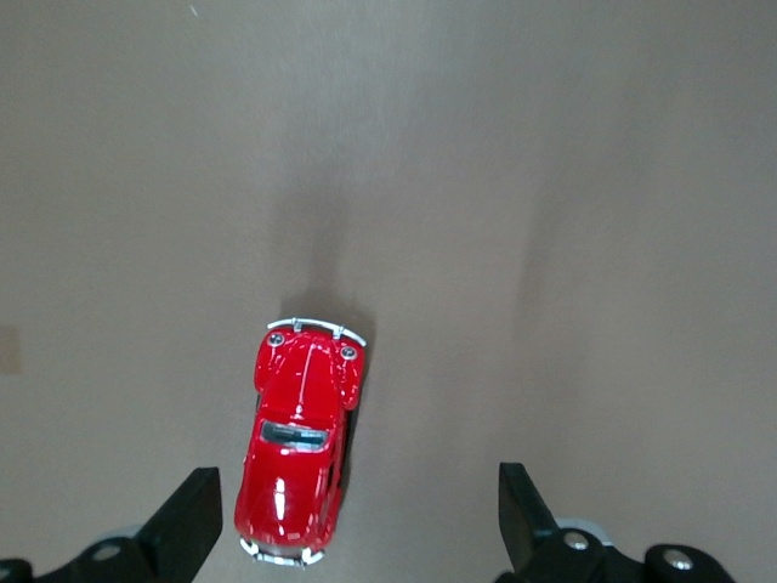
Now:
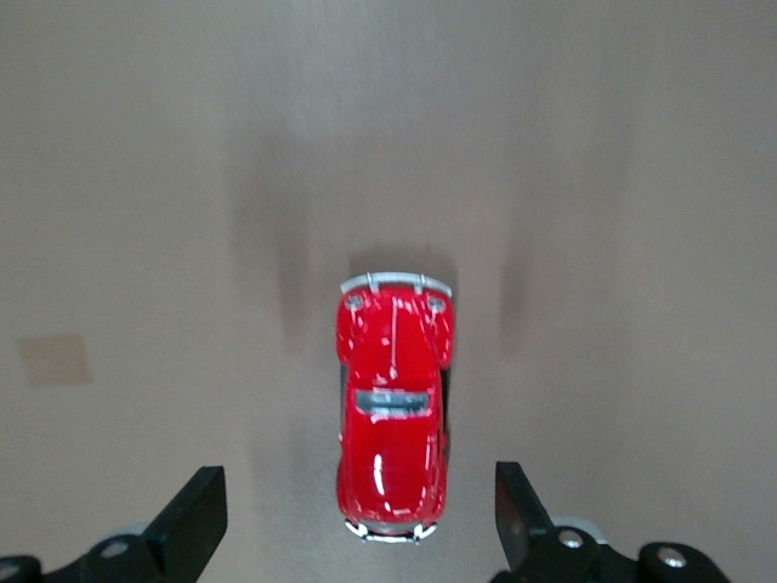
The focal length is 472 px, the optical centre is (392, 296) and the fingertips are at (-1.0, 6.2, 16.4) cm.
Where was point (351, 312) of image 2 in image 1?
[272, 348]
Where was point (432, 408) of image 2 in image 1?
[330, 444]
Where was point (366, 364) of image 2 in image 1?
[276, 397]
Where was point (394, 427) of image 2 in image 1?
[291, 457]
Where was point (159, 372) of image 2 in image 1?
[88, 373]
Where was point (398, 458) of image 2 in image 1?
[293, 485]
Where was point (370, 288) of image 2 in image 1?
[294, 328]
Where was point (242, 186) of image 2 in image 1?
[194, 219]
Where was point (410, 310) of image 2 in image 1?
[325, 353]
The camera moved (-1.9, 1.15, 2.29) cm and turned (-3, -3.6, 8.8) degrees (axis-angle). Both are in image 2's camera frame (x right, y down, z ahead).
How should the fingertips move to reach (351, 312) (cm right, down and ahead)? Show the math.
Same point in image 1: (272, 348)
Lens distortion: small
With the camera's turn undone = (272, 348) rotated by (3, 3.6, -8.8) degrees = (311, 338)
Shift in x = 311 - 351 = -40 px
Pixels from centre = 311 - 392 = -81 px
Depth = (focal length × move right - pixels from centre × move ahead) / shift = (472 × (-1.9) - (-81) × 2.29) / (-40) = (-896.8 - (-185.49)) / (-40) = -711.31 / (-40) = 17.8 cm
Right of the camera = (x - centre x) × depth / focal length = (351 - 392) × 17.8 / 472 = -1.5 cm
Down from the camera = (y - centre y) × depth / focal length = (312 - 296) × 17.8 / 472 = 0.6 cm
Offset = (right, down, depth) - fingertips = (-1.5, 0.6, 17.8) - (-1.0, 6.2, 16.4) = (-0.5, -5.6, 1.4) cm
Between the fingers? no
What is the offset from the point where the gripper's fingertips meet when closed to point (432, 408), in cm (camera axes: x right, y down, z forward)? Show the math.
Same point in image 1: (330, 444)
Lens distortion: small
With the camera's turn undone = (330, 444) rotated by (3, 3.6, -8.8) degrees = (382, 422)
Shift in x = 382 - 432 = -50 px
Pixels from centre = 382 - 392 = -10 px
Depth = (focal length × move right - pixels from centre × move ahead) / shift = (472 × (-1.9) - (-10) × 2.29) / (-50) = (-896.8 - (-22.9)) / (-50) = -873.9 / (-50) = 17.5 cm
Right of the camera = (x - centre x) × depth / focal length = (432 - 392) × 17.5 / 472 = 1.5 cm
Down from the camera = (y - centre y) × depth / focal length = (408 - 296) × 17.5 / 472 = 4.2 cm
Offset = (right, down, depth) - fingertips = (1.5, 4.2, 17.5) - (-1.0, 6.2, 16.4) = (2.5, -2.0, 1.1) cm
Between the fingers? no
